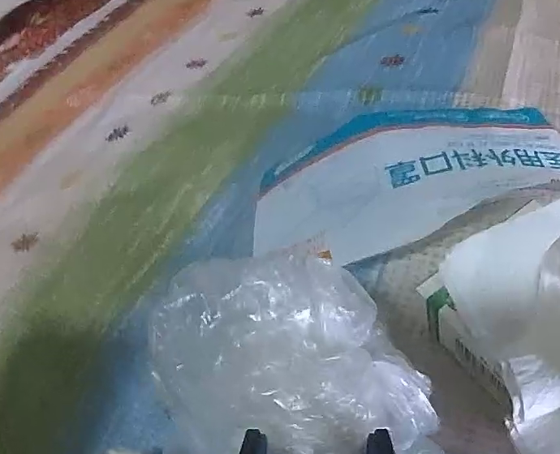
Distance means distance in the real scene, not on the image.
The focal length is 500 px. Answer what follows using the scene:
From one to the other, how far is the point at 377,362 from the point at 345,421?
0.02m

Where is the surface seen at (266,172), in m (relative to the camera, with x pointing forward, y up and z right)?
(0.294, 0.033, -0.008)

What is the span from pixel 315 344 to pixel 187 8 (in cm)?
59.8

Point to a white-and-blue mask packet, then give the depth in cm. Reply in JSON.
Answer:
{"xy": [402, 177], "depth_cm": 22.0}

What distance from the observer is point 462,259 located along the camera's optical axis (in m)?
0.17

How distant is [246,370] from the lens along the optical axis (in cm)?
12.2

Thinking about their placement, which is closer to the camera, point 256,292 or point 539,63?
point 256,292

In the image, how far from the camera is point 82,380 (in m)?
0.22

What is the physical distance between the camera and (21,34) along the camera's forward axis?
0.81 m

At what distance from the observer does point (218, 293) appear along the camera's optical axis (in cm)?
13.6

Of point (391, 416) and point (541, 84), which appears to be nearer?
point (391, 416)

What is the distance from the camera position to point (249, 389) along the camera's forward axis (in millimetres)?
119

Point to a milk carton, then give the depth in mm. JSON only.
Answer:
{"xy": [465, 344], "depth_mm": 162}

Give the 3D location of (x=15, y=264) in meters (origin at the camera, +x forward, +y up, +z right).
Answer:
(0.301, -0.018, -0.177)

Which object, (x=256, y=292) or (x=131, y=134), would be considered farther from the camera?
(x=131, y=134)

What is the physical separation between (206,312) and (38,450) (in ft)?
0.44

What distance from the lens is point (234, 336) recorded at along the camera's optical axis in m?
0.13

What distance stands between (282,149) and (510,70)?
0.565 ft

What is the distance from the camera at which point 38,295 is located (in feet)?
0.89
